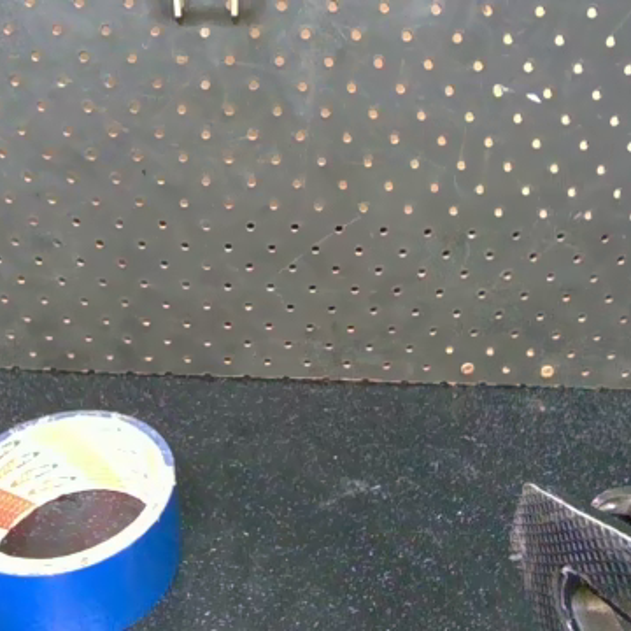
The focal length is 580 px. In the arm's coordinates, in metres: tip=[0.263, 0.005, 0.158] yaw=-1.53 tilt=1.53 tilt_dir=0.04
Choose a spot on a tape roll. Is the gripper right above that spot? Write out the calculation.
Tape roll: at (76, 516)
Where the gripper would land: below the image
Gap right in the image: about -0.084 m
Gap up in the image: about 0.124 m
Image right, in the arm's axes = (cos(yaw), sin(yaw)) = (cos(-1.53), sin(-1.53)) = (0.041, -0.999)
Image up, in the arm's axes = (-sin(yaw), cos(yaw)) = (0.999, 0.041)
Move = gap right * image right + gap up * image up = -0.084 * (0.041, -0.999) + 0.124 * (0.999, 0.041) = (0.120, 0.089) m
Goal = tip + move = (0.263, 0.005) + (0.120, 0.089) = (0.383, 0.094) m
Distance to move = sqrt(0.120^2 + 0.089^2) = 0.149 m
Lined up (within 0.02 m)? 0.149 >= 0.02, so no
